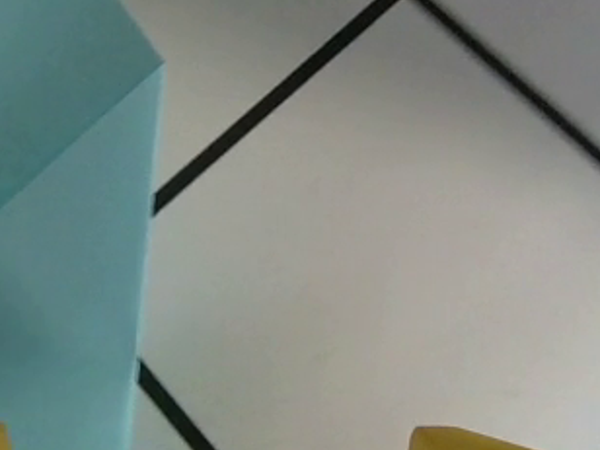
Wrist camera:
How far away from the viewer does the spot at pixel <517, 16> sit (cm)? 17.3
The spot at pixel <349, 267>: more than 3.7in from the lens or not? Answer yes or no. yes
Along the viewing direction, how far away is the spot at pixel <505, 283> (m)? 0.161
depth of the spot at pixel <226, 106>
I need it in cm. 16.8
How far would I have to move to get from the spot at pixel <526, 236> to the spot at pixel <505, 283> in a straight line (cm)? 1.1
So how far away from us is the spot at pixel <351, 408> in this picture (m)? 0.156
